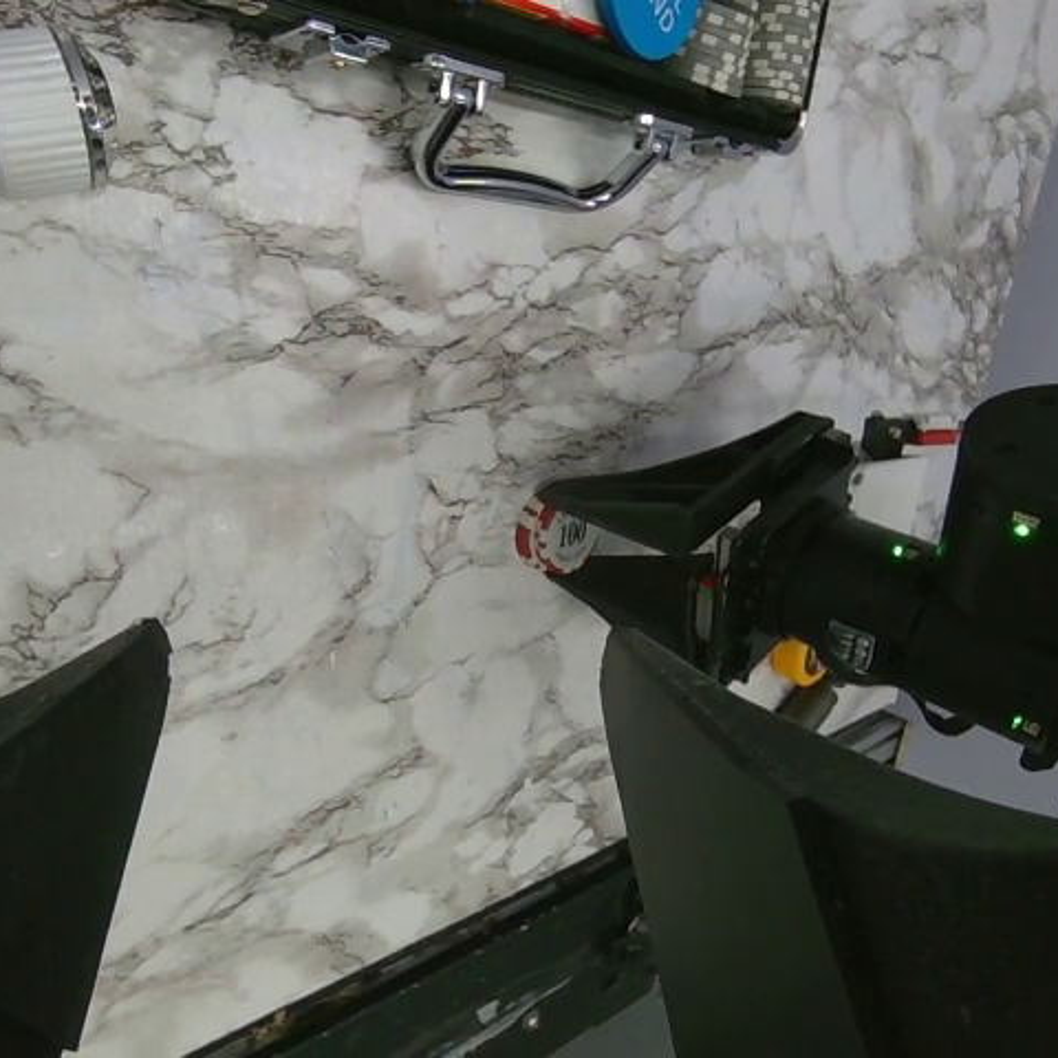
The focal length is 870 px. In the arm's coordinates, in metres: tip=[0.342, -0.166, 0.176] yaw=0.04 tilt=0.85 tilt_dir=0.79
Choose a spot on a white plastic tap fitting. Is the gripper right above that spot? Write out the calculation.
White plastic tap fitting: at (9, 115)
Going straight down, the gripper lands at: (70, 471)
Error right in the picture ~ -0.014 m
Error up in the picture ~ 0.095 m
Picture right, in the arm's axes = (cos(yaw), sin(yaw)) = (cos(0.04), sin(0.04)) = (0.999, 0.040)
Picture up, in the arm's axes = (-sin(yaw), cos(yaw)) = (-0.040, 0.999)
Move = error right * picture right + error up * picture up = -0.014 * (0.999, 0.040) + 0.095 * (-0.040, 0.999) = (-0.018, 0.094) m
Target = tip + move = (0.342, -0.166) + (-0.018, 0.094) = (0.324, -0.072) m
Length of the move = sqrt((-0.018)**2 + 0.094**2) = 0.096 m
Lined up (within 0.02 m)? 0.096 >= 0.02, so no
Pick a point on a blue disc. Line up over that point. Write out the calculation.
Blue disc: at (646, 42)
Going straight down, the gripper lands at: (70, 471)
Error right in the picture ~ 0.206 m
Error up in the picture ~ 0.134 m
Picture right, in the arm's axes = (cos(yaw), sin(yaw)) = (cos(0.04), sin(0.04)) = (0.999, 0.040)
Picture up, in the arm's axes = (-sin(yaw), cos(yaw)) = (-0.040, 0.999)
Move = error right * picture right + error up * picture up = 0.206 * (0.999, 0.040) + 0.134 * (-0.040, 0.999) = (0.200, 0.142) m
Target = tip + move = (0.342, -0.166) + (0.200, 0.142) = (0.542, -0.024) m
Length of the move = sqrt(0.200**2 + 0.142**2) = 0.245 m
Lined up to begin with (within 0.02 m)? 0.245 >= 0.02, so no
